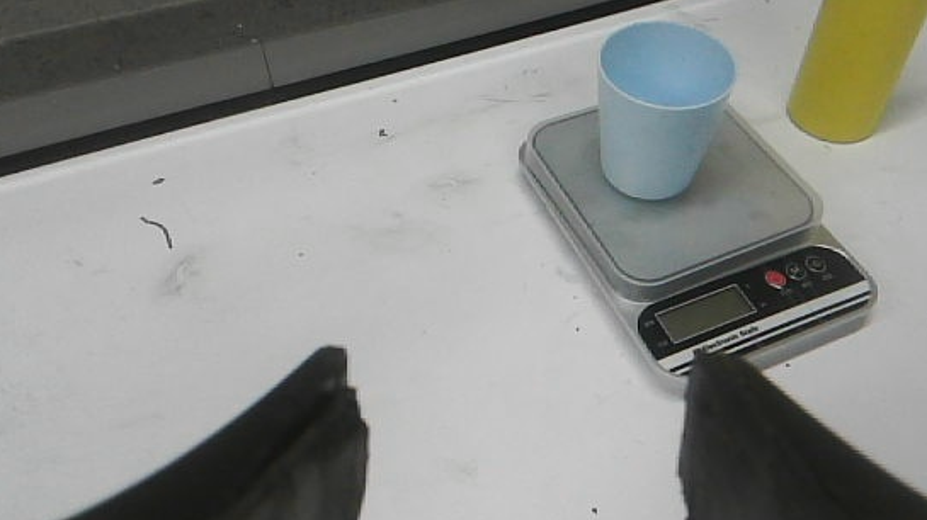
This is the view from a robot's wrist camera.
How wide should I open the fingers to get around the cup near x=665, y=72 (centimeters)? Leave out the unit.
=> 6.7
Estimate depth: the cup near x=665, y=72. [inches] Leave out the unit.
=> 18.9
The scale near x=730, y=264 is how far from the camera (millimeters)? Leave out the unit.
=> 474
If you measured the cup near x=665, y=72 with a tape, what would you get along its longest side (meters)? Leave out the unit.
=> 0.099
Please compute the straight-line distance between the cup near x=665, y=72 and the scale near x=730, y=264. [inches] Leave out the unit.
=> 4.6
